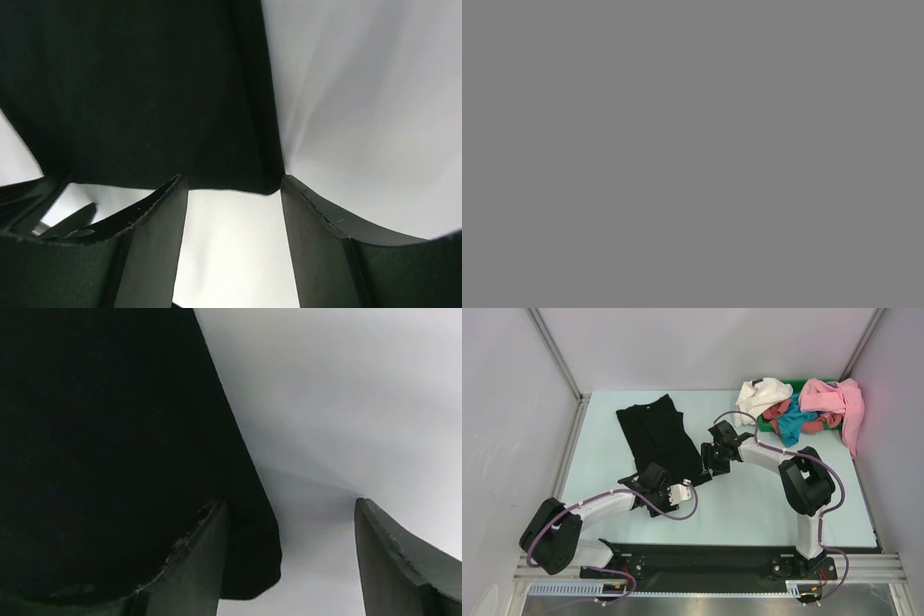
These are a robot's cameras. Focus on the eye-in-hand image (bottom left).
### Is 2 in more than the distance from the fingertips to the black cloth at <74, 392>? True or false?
False

